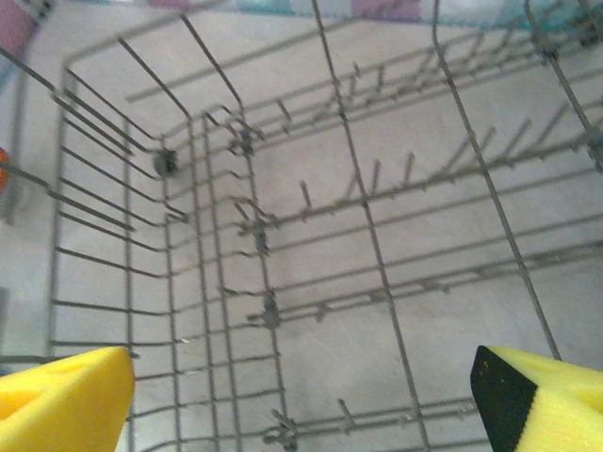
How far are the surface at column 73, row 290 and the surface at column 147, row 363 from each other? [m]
0.145 metres
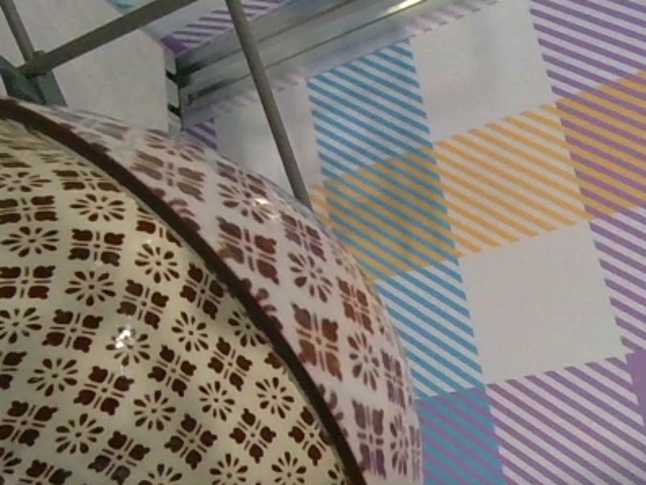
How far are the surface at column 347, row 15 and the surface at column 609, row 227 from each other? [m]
0.247 metres
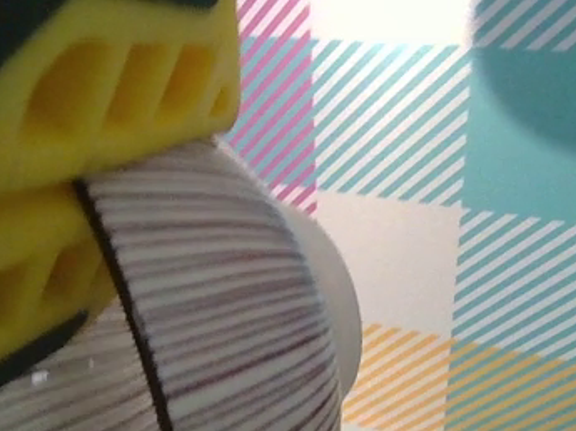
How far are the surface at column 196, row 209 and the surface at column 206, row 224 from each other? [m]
0.002 metres
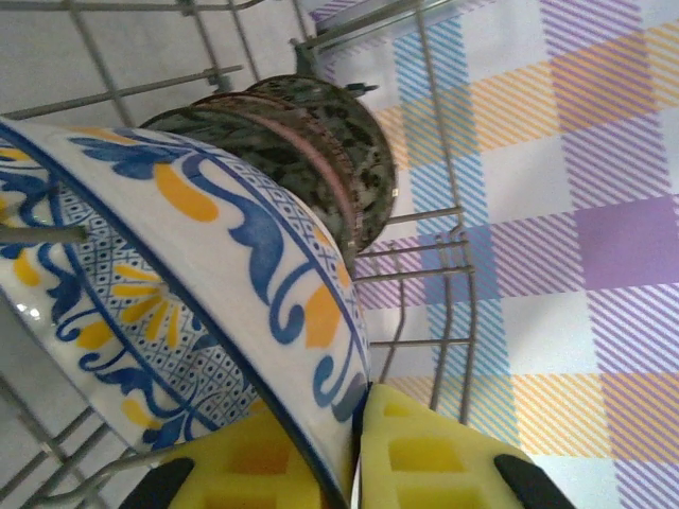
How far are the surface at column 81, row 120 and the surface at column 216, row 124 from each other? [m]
0.079 metres
